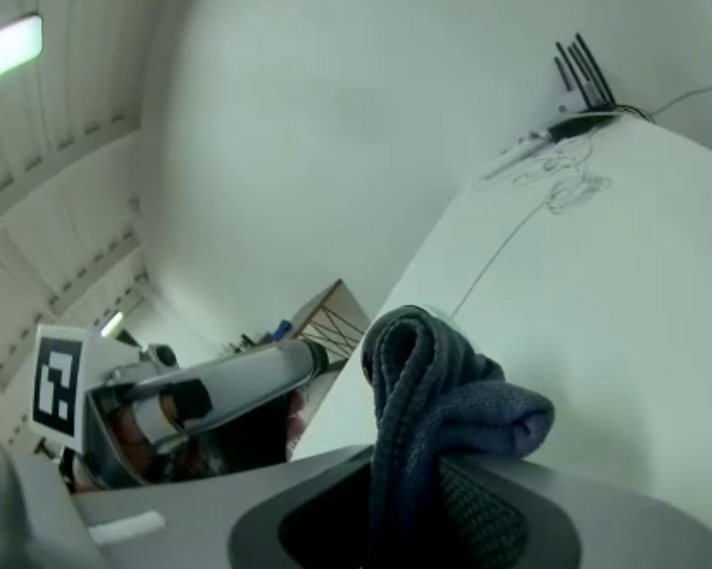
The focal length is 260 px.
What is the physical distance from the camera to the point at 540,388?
14.7 cm

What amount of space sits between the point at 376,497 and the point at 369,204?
1.234 m

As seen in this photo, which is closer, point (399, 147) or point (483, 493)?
point (483, 493)

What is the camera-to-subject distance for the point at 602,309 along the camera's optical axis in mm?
148

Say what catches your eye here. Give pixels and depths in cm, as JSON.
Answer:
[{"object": "cloth", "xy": [421, 435], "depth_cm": 7.8}]

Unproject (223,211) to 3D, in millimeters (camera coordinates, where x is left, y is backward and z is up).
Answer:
(918, -1764, 508)

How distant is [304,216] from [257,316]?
4.543 feet

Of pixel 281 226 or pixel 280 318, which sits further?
pixel 280 318

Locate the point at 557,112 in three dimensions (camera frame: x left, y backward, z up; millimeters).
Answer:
(-479, -485, 462)

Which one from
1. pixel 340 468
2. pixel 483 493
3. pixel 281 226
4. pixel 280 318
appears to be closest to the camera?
pixel 483 493

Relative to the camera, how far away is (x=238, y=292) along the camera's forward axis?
2360 mm

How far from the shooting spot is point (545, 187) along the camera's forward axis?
1.295 feet

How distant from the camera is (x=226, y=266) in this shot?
2185mm

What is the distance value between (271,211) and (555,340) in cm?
160.7

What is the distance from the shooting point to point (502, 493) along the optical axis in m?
0.051

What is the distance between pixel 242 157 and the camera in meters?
1.408

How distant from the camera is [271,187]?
56.58 inches

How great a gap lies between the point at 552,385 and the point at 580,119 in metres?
0.686
